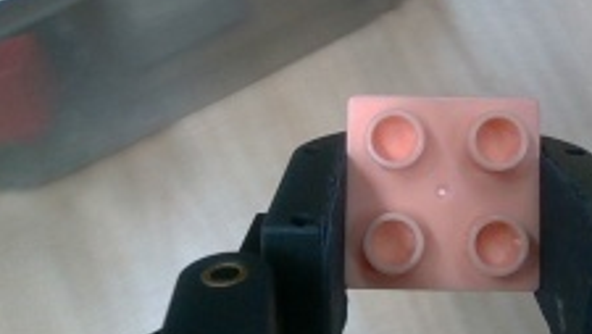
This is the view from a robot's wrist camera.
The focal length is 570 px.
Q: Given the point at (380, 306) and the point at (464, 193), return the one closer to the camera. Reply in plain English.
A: Closer: the point at (464, 193)
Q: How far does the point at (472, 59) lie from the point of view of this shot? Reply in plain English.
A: Close to 8.5 inches.
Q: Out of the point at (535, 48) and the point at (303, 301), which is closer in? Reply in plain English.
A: The nearer one is the point at (303, 301).
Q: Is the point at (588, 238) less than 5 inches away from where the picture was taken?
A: yes
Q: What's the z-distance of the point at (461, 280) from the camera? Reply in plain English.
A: Around 3.8 inches.
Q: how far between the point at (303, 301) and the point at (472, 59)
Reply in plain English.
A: Roughly 6.5 inches.
